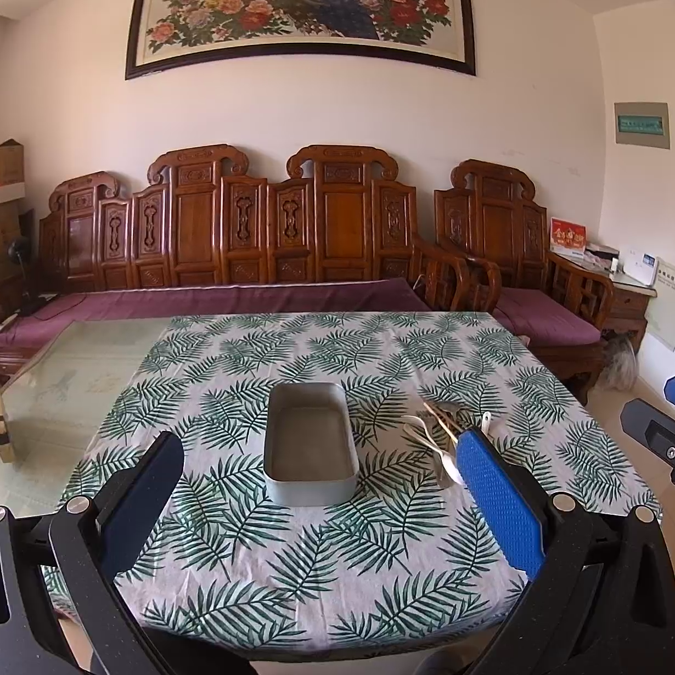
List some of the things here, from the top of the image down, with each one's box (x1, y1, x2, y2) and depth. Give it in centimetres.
wooden armchair: [435, 160, 614, 404]; 147.7 cm
leaf-print tablecloth: [63, 313, 658, 660]; 32.0 cm
gray rectangular container: [263, 383, 359, 507]; 47.5 cm
white spoon: [404, 416, 466, 486]; 43.3 cm

